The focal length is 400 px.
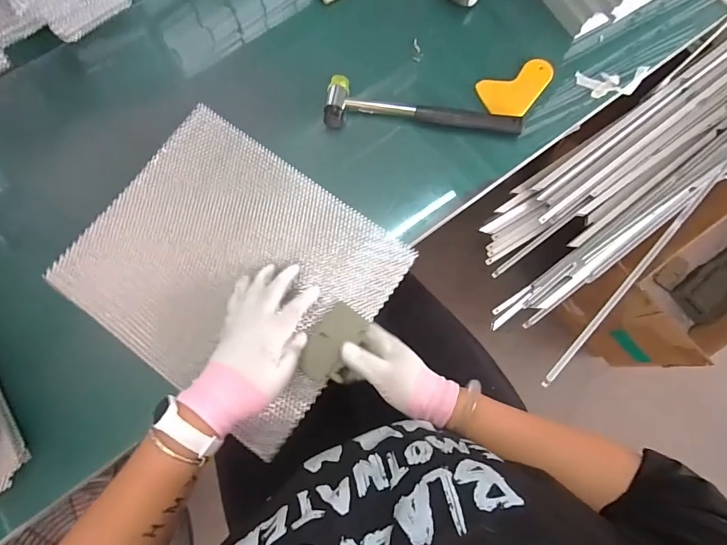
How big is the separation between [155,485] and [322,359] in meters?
0.184

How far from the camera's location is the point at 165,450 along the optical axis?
1.124 ft

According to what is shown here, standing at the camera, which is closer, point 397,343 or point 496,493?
point 496,493

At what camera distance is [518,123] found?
0.483 metres

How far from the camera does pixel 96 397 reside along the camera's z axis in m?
0.545

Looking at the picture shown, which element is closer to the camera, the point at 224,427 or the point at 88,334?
the point at 224,427

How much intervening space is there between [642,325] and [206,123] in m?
0.794

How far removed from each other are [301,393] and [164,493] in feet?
0.485

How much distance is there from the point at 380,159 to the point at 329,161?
139mm

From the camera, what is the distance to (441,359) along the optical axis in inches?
19.28

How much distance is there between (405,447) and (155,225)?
0.377 metres

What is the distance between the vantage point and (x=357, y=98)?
1001 millimetres

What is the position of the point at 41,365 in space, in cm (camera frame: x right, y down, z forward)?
(-39.4, 11.4, 49.2)

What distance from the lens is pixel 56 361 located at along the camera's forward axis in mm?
511

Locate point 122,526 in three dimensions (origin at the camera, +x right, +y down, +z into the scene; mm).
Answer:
(-194, 205, 324)

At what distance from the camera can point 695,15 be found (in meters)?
0.585

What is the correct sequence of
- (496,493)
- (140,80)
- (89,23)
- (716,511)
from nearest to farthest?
1. (496,493)
2. (716,511)
3. (89,23)
4. (140,80)

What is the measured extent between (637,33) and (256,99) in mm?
766

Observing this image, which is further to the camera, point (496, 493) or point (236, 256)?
point (236, 256)

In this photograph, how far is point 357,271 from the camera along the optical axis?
469 mm

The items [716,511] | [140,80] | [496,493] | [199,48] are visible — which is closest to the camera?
[496,493]

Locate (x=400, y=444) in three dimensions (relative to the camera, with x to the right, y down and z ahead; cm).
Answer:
(3.0, 13.9, 32.4)

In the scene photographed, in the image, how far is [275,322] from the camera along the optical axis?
41.1 cm
